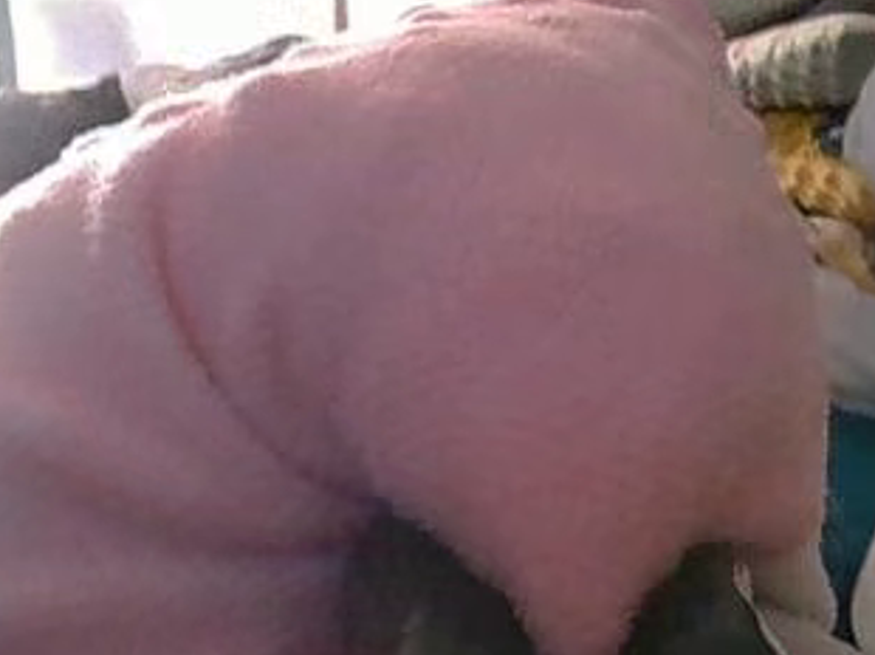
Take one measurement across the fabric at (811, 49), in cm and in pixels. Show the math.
True span ≈ 6.3 cm
Edges: (811, 18), (811, 108)
Span in pixels = 108 - 18 = 90 px
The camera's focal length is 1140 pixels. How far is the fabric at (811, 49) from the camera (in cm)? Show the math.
Depth = focal length * true span / span in pixels = 1140 * 6.3 / 90 = 79.8 cm
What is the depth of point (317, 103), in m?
0.093
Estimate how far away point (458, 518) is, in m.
0.078
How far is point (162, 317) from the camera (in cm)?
9.5
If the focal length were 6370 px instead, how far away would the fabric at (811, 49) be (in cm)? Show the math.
Depth = focal length * true span / span in pixels = 6370 * 6.3 / 90 = 445.9 cm
